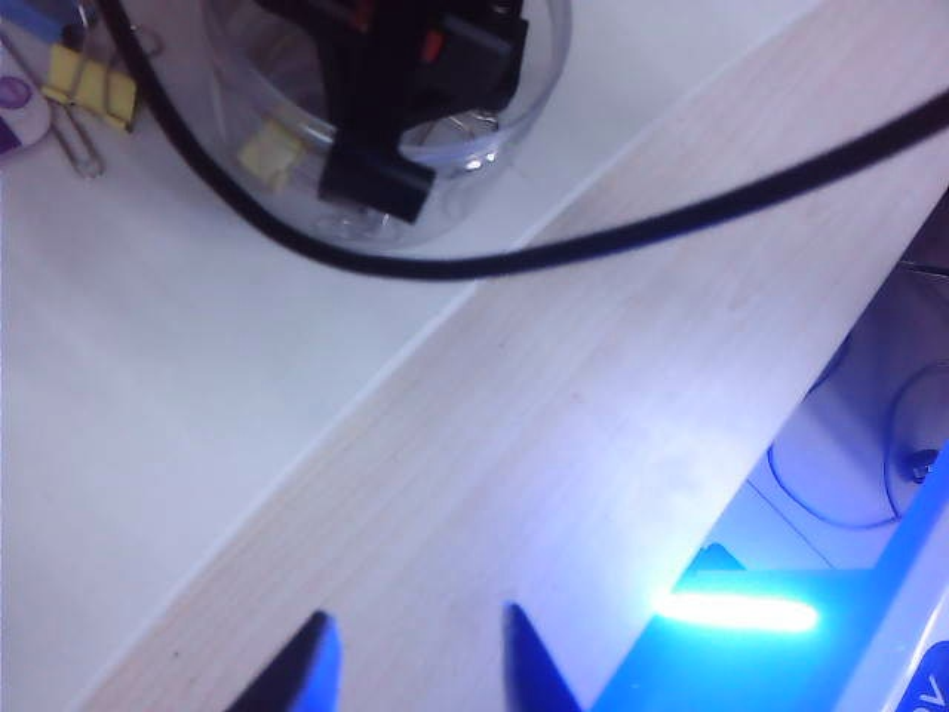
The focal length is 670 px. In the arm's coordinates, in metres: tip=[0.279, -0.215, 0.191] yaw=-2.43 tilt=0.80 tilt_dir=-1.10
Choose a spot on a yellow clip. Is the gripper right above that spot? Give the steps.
Yellow clip: at (80, 80)
Going straight down, the gripper lands at: (349, 567)
Gap right in the image ~ -0.095 m
Gap up in the image ~ 0.143 m
Image right, in the arm's axes = (cos(yaw), sin(yaw)) = (cos(-2.43), sin(-2.43)) = (-0.757, -0.653)
Image up, in the arm's axes = (-sin(yaw), cos(yaw)) = (0.653, -0.757)
Move = gap right * image right + gap up * image up = -0.095 * (-0.757, -0.653) + 0.143 * (0.653, -0.757) = (0.165, -0.046) m
Target = tip + move = (0.279, -0.215) + (0.165, -0.046) = (0.444, -0.261) m
Distance to move = sqrt(0.165**2 + (-0.046)**2) = 0.171 m
Lined up (within 0.02 m)? 0.171 >= 0.02, so no
